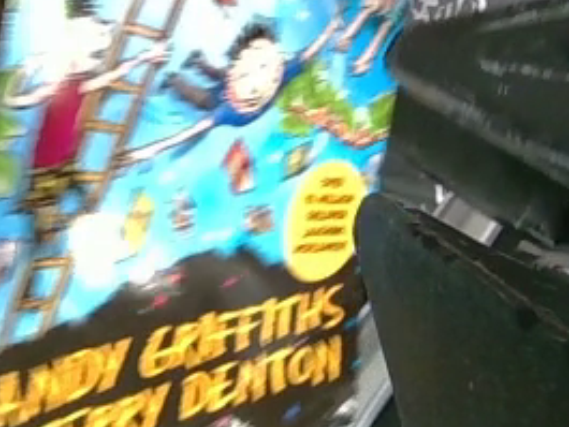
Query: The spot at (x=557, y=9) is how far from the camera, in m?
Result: 0.191 m from the camera.
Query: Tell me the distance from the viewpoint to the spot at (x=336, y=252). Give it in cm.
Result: Somewhere near 23.1 cm.
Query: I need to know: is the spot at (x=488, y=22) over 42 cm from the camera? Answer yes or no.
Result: No.
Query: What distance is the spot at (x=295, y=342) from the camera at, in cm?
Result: It's 22.9 cm away.
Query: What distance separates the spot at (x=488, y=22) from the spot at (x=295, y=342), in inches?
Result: Around 3.7 in, point to point.
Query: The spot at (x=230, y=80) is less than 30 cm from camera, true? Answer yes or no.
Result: Yes.
